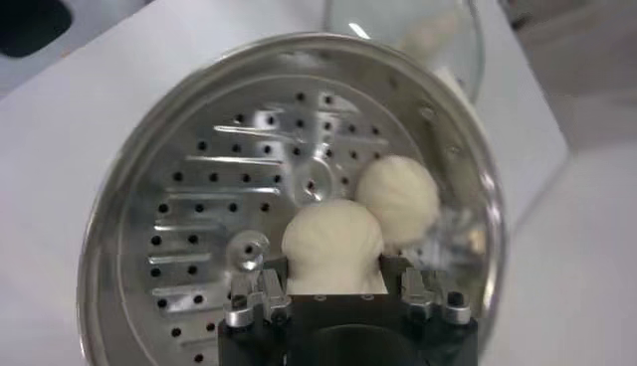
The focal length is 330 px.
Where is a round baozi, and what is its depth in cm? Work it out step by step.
Position in the image: (396, 190)
Edges: (378, 160), (421, 237)
Apparent size = sqrt((421 - 378)^2 + (237 - 160)^2) = 88 px
Physical size: about 7.7 cm
Distance = focal length * physical size / apparent size = 330 * 7.7 / 88 = 28.9 cm
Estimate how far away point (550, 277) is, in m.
0.479
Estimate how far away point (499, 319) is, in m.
0.477
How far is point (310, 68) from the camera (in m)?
0.262
